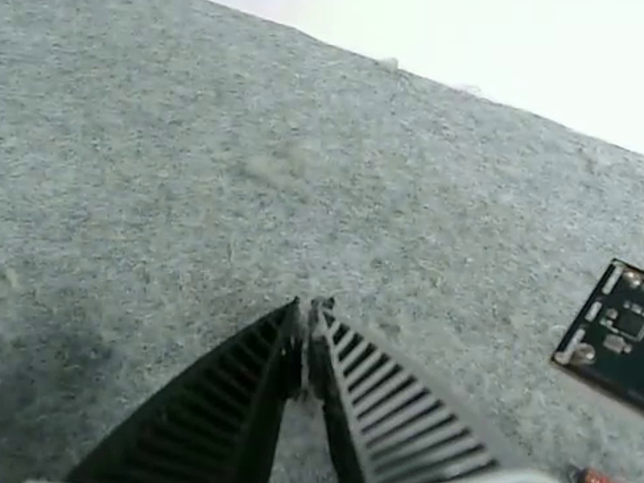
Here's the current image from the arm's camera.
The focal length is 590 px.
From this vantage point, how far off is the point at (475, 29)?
16.5 inches

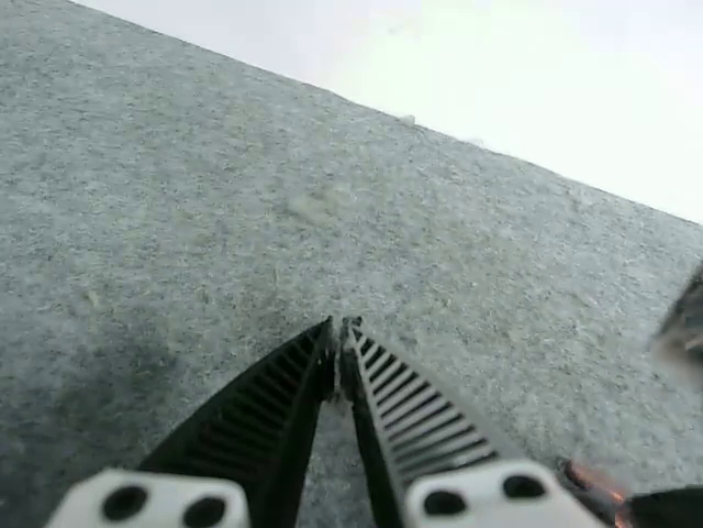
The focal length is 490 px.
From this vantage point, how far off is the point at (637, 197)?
17.5 inches

